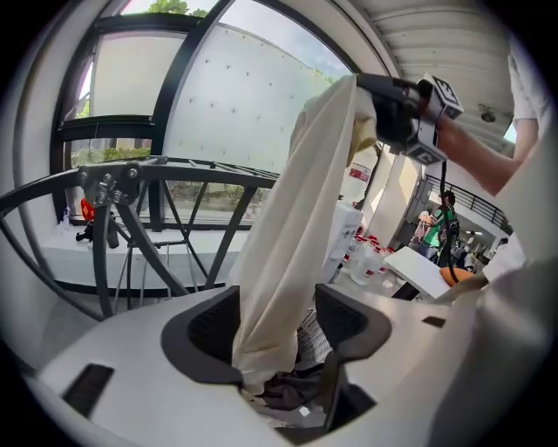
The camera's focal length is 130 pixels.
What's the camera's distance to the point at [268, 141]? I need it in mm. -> Approximately 961mm.
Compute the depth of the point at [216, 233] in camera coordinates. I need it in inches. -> Approximately 37.5in.
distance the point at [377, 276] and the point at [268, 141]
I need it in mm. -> Approximately 2034mm.
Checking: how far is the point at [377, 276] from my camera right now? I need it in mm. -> Approximately 1480mm.
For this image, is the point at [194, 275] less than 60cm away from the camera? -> No.
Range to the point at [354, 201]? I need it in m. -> Approximately 0.900m.
